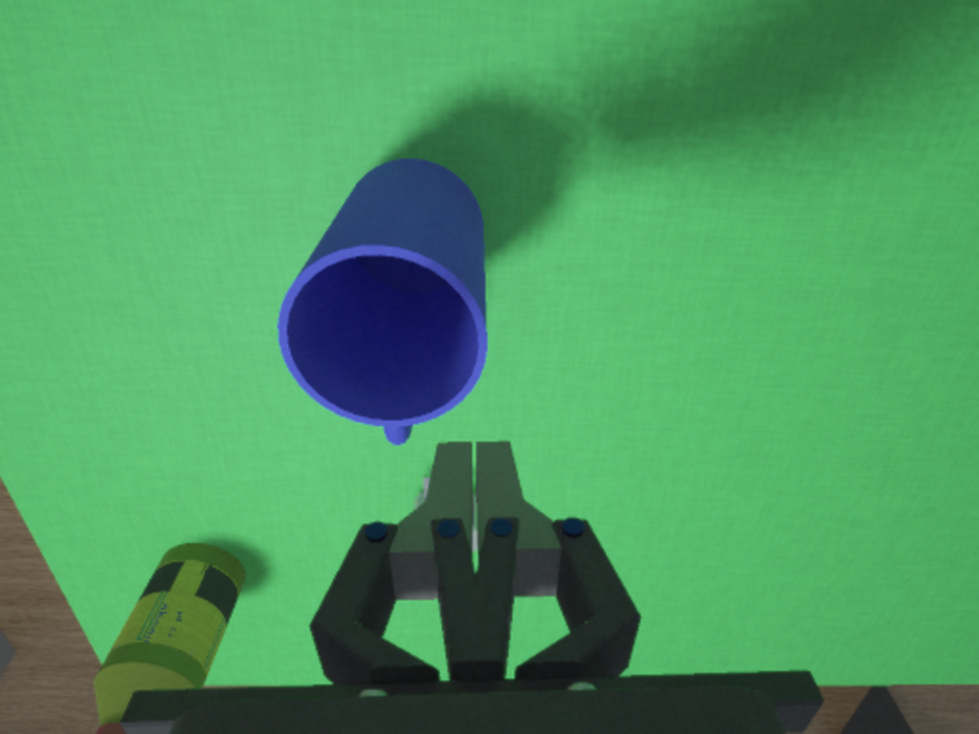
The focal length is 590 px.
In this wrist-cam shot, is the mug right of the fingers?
No.

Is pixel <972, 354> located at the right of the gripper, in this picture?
Yes.

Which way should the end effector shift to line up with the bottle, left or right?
left

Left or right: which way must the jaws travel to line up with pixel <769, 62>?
right

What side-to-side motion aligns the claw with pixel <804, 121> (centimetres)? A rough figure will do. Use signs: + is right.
+15

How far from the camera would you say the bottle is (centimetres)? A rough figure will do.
36

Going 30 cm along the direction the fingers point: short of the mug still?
No.

